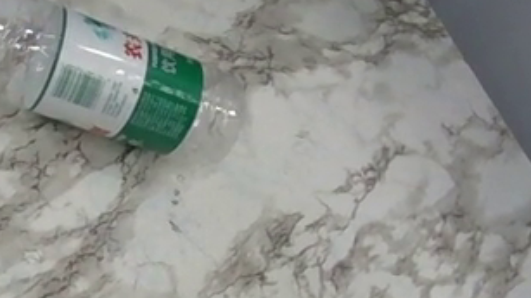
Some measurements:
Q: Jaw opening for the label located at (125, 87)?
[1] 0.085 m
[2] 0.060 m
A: 2
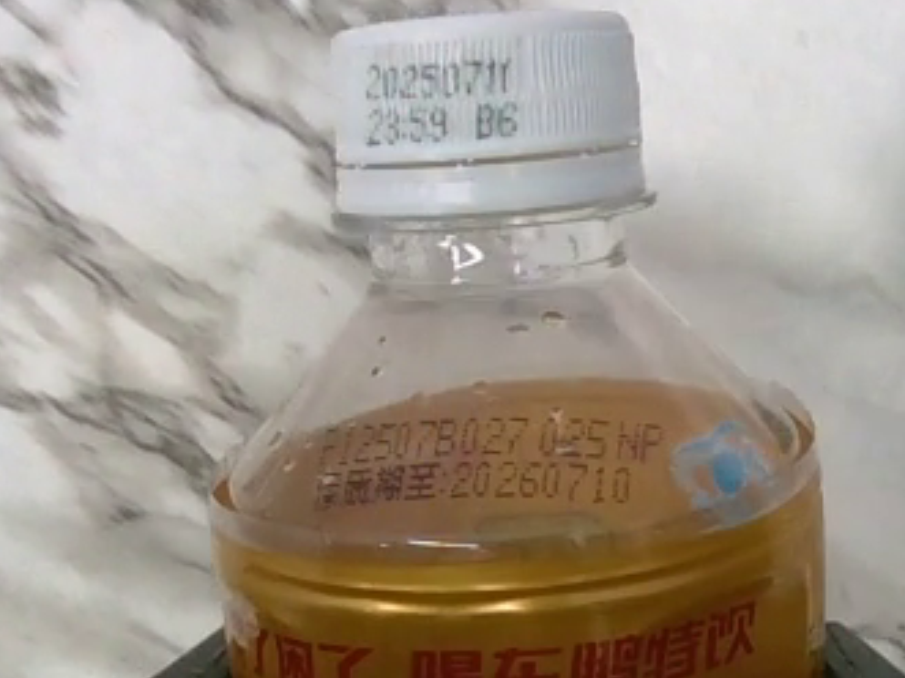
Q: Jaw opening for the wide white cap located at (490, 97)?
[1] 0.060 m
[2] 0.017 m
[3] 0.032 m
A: 2
